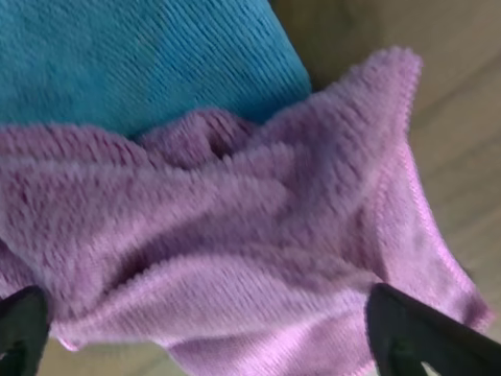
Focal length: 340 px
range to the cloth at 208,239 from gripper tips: 0.020 m.
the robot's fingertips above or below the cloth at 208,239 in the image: Below.
